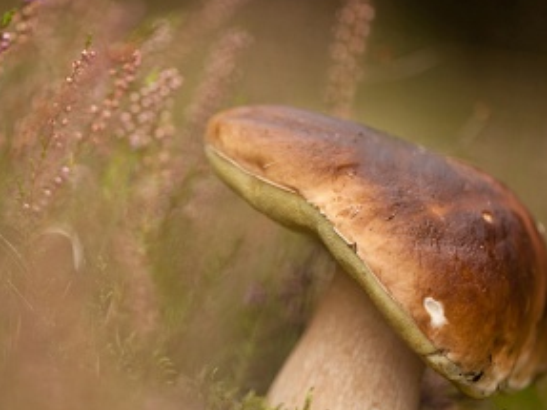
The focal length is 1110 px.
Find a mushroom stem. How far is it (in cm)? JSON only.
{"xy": [351, 376], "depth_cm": 34.5}
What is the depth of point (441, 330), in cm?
30.0
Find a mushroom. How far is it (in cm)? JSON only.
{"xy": [393, 271], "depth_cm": 29.8}
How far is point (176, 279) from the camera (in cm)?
34.5
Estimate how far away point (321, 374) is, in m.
0.347
